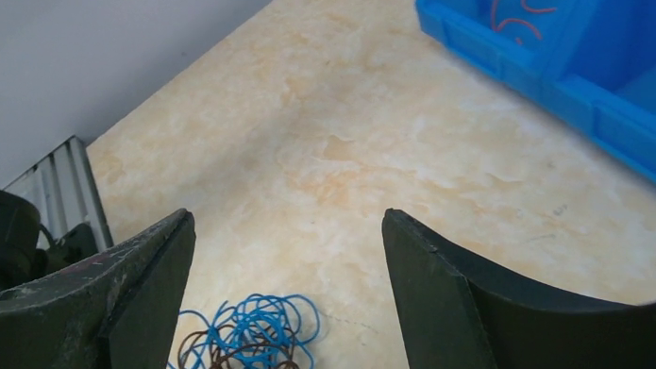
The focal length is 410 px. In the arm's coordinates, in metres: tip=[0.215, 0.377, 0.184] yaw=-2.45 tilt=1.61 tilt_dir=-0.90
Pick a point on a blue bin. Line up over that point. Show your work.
Blue bin: at (608, 70)
Going straight down, the gripper lands at: (394, 356)
Offset right in the image ≈ 0.190 m
Offset up in the image ≈ 0.152 m
Image right, in the arm's axes = (cos(yaw), sin(yaw)) = (cos(-2.45), sin(-2.45)) = (-0.770, -0.638)
Image up, in the arm's axes = (-sin(yaw), cos(yaw)) = (0.638, -0.770)
Move = offset right × image right + offset up × image up = 0.190 × (-0.770, -0.638) + 0.152 × (0.638, -0.770) = (-0.049, -0.238) m
Target = tip + move = (0.215, 0.377) + (-0.049, -0.238) = (0.166, 0.139) m
Distance to move = √((-0.049)² + (-0.238)²) = 0.243 m
Lined up before moving (within 0.02 m)? 0.243 ≥ 0.02, so no
